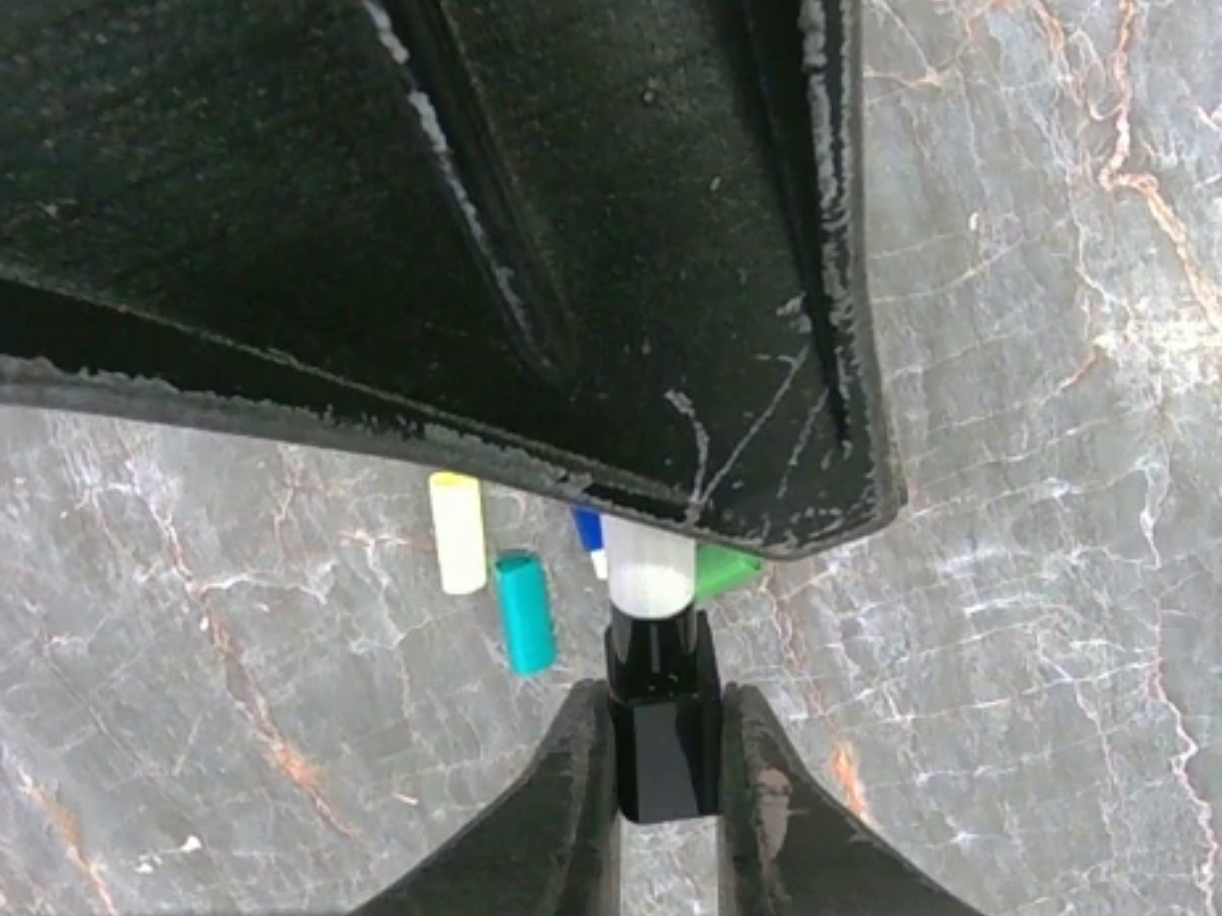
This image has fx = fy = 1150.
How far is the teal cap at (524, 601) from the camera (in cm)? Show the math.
True size ≈ 3.3 cm
Edges: (517, 550), (534, 673)
Size in the image = √((534 − 517)² + (673 − 550)²) = 124 px
Distance from the camera = focal length × true size / size in the image = 1150 × 3.3 / 124 = 30.6 cm
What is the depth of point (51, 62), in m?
0.062
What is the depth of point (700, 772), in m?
0.127
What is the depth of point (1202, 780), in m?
0.284
